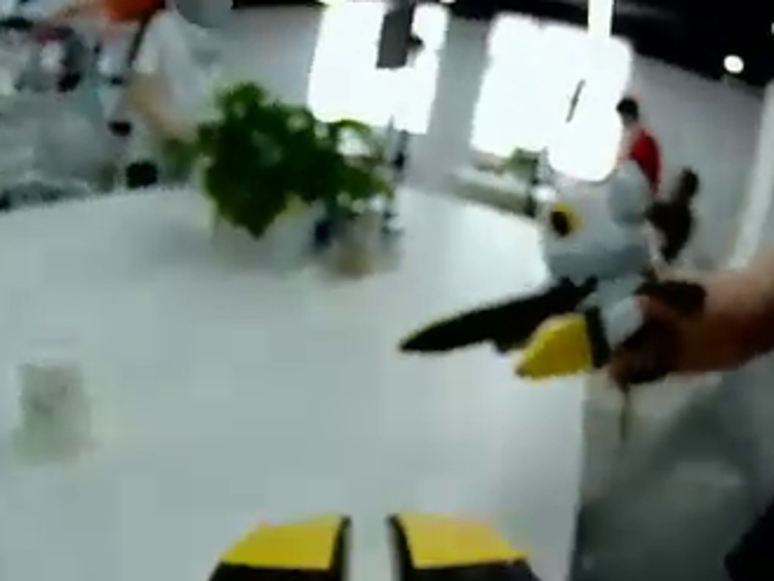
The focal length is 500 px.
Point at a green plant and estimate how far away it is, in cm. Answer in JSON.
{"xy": [267, 151], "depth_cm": 75.0}
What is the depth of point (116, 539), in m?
0.292
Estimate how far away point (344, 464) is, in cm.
42.6
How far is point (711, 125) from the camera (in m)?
3.954
